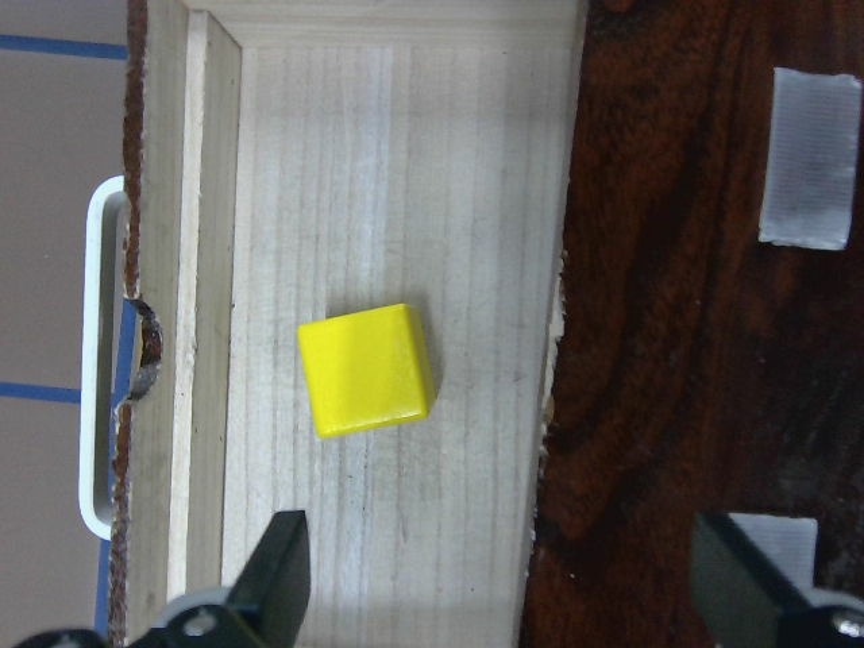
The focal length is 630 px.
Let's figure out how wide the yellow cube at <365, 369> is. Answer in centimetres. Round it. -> 5 cm
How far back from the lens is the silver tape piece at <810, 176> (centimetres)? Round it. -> 22 cm
